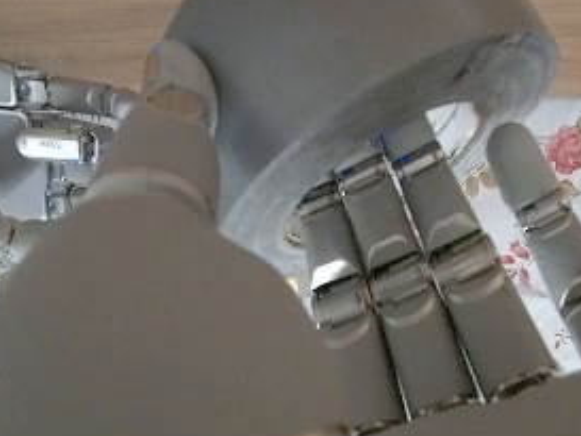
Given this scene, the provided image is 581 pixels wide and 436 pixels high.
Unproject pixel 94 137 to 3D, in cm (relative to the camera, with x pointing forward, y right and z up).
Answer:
(29.1, -10.7, 3.9)

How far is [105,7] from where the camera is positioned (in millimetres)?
544

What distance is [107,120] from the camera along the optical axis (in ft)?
0.957

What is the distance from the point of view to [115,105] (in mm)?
285

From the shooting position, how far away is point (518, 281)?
18.35 inches

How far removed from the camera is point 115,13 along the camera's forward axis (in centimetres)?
55.1

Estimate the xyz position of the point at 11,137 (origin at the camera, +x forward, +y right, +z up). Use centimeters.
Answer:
(29.6, -15.2, 3.8)

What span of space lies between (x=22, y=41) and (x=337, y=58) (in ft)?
2.172

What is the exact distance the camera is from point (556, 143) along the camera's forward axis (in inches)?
19.11

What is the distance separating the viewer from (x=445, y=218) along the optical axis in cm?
11.2

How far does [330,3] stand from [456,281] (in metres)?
0.061

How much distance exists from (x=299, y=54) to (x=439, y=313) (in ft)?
0.197

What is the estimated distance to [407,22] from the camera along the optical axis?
0.098 meters

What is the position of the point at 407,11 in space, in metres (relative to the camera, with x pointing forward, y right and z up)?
(0.099, 0.024, 0.037)

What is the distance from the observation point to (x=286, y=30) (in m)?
0.107
